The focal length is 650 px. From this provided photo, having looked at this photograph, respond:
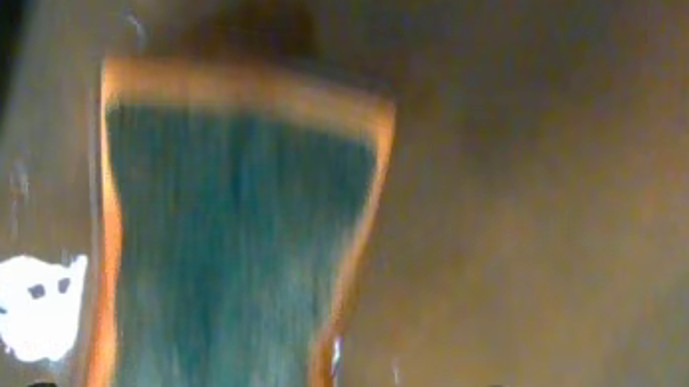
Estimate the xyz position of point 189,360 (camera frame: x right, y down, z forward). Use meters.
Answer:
(-0.028, 0.030, 0.113)

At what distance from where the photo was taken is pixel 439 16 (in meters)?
0.131

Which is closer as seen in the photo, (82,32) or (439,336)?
(82,32)

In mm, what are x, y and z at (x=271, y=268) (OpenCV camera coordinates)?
(-13, 13, 111)

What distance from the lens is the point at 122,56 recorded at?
0.125 m

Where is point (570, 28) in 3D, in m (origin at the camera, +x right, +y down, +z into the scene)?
(0.045, -0.033, 0.134)

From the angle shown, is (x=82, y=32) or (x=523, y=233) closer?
(x=82, y=32)

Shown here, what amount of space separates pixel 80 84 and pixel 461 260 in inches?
3.48

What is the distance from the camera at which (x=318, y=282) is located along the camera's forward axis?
0.113m

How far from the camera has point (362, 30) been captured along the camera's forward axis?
5.11 inches

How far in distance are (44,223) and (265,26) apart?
0.062 metres

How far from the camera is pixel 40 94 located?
12.4cm

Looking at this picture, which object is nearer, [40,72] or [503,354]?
[40,72]

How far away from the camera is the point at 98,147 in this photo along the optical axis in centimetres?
12.8

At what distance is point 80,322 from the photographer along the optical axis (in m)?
0.137

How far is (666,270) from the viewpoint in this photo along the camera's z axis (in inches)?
5.88

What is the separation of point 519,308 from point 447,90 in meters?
0.051

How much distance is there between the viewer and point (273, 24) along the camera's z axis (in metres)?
0.127

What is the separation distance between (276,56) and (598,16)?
0.212 ft

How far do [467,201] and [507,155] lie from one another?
12 mm
